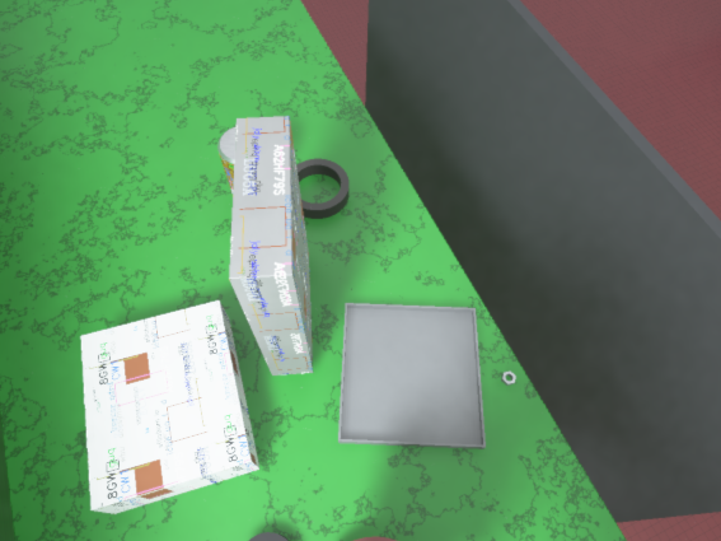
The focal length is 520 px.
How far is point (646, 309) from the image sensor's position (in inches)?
33.19

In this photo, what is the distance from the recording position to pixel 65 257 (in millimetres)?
769

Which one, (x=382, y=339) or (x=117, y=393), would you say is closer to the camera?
(x=117, y=393)

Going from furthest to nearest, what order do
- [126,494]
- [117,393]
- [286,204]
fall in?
1. [117,393]
2. [126,494]
3. [286,204]

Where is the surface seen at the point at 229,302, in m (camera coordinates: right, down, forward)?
(-0.188, 0.046, 0.738)

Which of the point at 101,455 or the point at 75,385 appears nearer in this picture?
the point at 101,455

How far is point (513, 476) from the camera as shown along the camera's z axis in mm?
631

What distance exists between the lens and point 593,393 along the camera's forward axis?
1.077m

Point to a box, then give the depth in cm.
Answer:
(164, 407), 60.1 cm

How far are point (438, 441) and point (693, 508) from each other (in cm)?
58.9

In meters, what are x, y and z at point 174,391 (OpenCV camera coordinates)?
(-0.221, 0.144, 0.610)

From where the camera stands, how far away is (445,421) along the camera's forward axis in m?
0.659

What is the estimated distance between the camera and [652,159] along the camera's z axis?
28.88 inches

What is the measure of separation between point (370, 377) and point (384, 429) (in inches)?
2.77

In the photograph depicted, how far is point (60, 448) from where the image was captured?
2.092 feet

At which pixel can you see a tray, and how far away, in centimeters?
[411,377], 68.6 centimeters

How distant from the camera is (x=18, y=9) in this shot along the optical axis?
3.418 feet

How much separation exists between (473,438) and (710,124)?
7.316 ft

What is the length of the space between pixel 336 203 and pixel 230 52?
0.423m
